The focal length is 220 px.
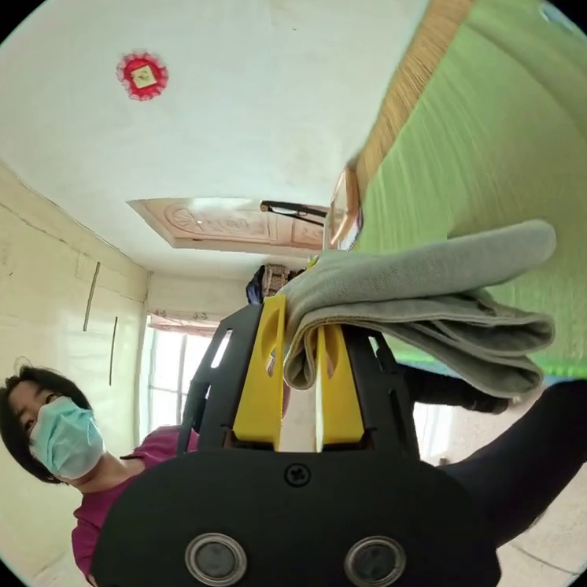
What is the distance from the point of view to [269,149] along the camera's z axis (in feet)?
3.935

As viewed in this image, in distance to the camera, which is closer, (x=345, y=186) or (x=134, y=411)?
(x=345, y=186)

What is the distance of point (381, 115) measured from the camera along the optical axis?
2.666ft

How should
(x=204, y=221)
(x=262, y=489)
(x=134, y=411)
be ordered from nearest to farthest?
1. (x=262, y=489)
2. (x=204, y=221)
3. (x=134, y=411)

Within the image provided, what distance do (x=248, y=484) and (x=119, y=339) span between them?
4483 mm

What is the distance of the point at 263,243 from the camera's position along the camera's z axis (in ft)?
9.240

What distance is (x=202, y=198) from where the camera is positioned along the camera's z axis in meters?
1.722

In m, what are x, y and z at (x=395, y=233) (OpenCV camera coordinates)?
(0.372, -0.224, 0.745)

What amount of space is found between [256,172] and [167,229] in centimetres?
171.1

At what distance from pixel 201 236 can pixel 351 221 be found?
2.165 metres

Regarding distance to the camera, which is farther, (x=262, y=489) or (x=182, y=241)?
(x=182, y=241)

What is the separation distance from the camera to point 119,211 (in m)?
1.833

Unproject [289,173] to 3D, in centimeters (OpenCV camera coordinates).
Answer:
(-3.3, -82.4, 140.1)

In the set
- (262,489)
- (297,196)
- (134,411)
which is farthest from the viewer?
(134,411)

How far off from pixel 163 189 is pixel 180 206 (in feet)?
1.403

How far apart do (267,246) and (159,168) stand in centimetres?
169.0

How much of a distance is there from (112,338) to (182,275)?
1744 millimetres

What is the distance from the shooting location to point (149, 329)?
3935mm

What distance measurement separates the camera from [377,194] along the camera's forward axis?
912 mm

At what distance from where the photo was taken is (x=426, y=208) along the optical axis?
549mm

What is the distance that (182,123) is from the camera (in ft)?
3.090

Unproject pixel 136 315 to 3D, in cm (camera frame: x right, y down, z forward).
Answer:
(-303.0, 37.7, 363.6)

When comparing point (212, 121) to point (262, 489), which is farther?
point (212, 121)
